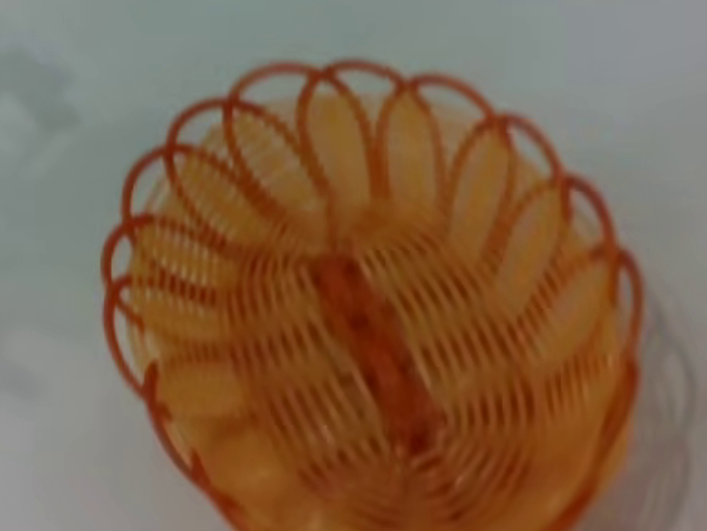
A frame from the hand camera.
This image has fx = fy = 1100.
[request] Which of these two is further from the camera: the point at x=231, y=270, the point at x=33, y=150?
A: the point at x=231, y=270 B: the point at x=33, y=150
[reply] B
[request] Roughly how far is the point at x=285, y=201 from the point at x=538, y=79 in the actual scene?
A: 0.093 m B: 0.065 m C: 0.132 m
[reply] C
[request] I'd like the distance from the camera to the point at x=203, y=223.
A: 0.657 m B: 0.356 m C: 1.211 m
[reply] B
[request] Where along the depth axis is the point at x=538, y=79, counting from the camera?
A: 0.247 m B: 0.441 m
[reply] B
